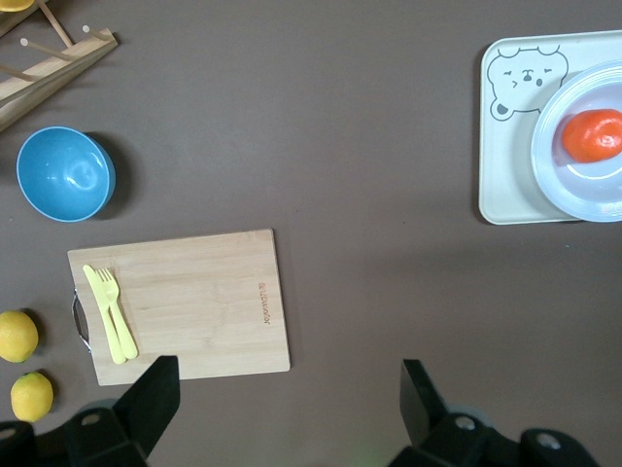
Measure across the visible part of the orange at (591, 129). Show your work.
Physical size ≈ 7.1 cm
Opposite edges: (591, 110), (591, 161)
Size in pixels = 161 − 110 = 51 px
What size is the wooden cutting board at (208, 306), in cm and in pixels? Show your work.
Physical size ≈ 32.3 cm
Opposite edges: (86, 320), (281, 299)
Size in pixels = √((281 − 86)² + (320 − 299)²) = 196 px
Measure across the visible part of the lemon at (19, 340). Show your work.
Physical size ≈ 8.0 cm
Opposite edges: (19, 311), (19, 362)
Size in pixels = 362 − 311 = 51 px
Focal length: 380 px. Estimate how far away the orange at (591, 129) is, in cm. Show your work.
Distance = focal length × physical size / size in pixels = 380 × 7.1 / 51 = 52.9 cm
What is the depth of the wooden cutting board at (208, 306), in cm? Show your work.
Distance = focal length × physical size / size in pixels = 380 × 32.3 / 196 = 62.6 cm
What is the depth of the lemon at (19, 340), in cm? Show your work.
Distance = focal length × physical size / size in pixels = 380 × 8.0 / 51 = 59.6 cm
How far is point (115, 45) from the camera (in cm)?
54.7
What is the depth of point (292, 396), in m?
0.646
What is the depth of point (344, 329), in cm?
62.2
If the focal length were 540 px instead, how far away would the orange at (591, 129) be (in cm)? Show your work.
Distance = focal length × physical size / size in pixels = 540 × 7.1 / 51 = 75.2 cm
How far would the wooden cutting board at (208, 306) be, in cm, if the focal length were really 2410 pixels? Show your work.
Distance = focal length × physical size / size in pixels = 2410 × 32.3 / 196 = 397.2 cm
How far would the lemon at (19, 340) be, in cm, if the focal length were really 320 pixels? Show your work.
Distance = focal length × physical size / size in pixels = 320 × 8.0 / 51 = 50.2 cm
